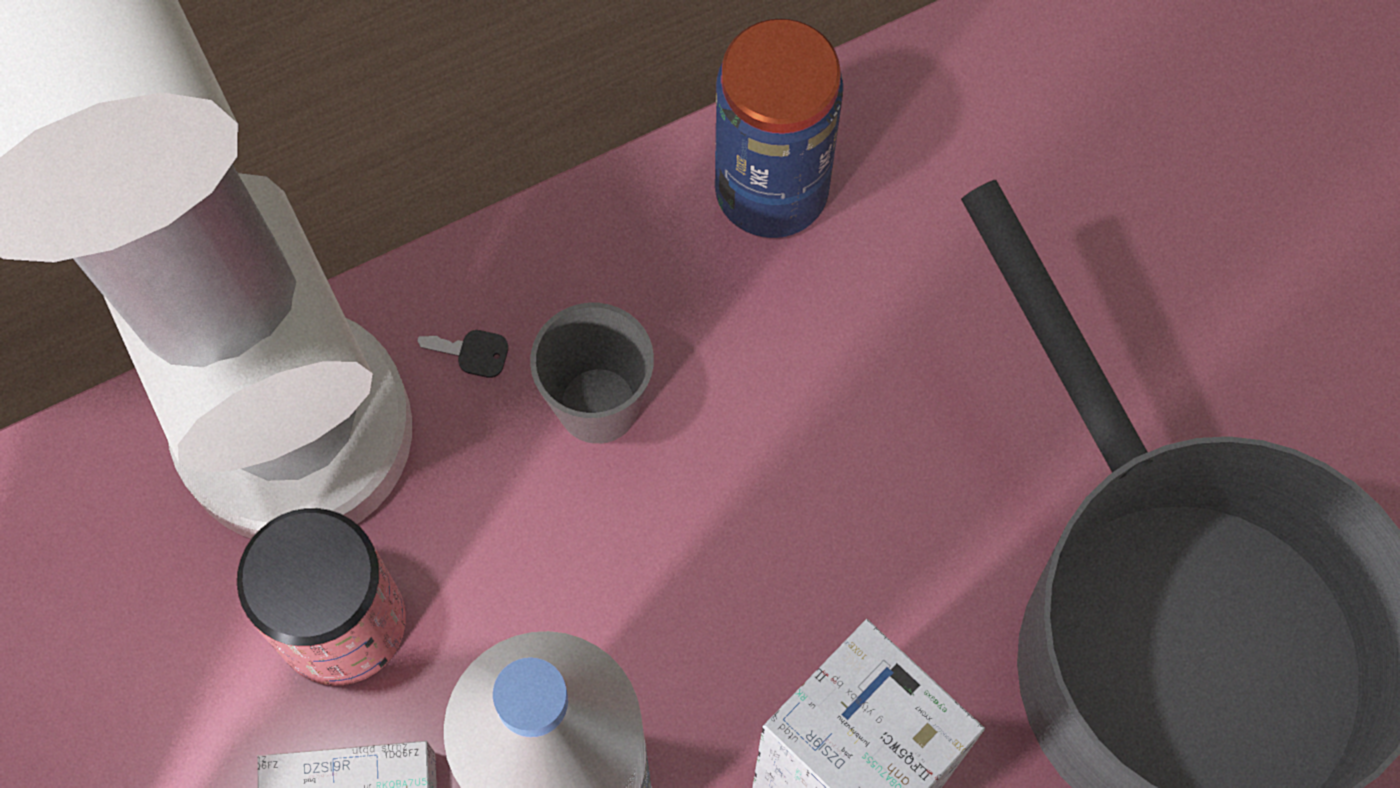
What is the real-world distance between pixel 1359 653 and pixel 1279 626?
0.149 feet

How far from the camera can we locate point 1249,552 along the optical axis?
117.4 centimetres

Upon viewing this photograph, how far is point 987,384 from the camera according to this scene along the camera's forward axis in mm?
1212

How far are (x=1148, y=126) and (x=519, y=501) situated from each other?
17.80 inches

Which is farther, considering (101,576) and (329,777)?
(101,576)

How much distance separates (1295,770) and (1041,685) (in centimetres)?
16.6

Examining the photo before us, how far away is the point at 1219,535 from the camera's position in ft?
3.86

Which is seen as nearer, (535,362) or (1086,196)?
(535,362)

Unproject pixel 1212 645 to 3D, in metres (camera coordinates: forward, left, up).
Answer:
(1.156, -0.289, -0.142)

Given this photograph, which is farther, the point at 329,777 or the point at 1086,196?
the point at 1086,196

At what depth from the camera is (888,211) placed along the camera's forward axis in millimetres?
1249

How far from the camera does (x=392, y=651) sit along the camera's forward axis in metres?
1.15

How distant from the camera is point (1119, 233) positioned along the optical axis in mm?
1244

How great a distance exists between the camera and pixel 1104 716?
1142 millimetres

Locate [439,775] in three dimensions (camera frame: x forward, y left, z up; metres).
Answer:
(1.135, 0.144, -0.211)

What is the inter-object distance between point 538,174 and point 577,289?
758 millimetres

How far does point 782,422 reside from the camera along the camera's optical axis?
120.4 cm

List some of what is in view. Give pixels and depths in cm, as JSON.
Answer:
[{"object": "can", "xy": [321, 596], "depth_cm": 105.6}, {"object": "jar", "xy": [776, 127], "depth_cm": 110.5}]
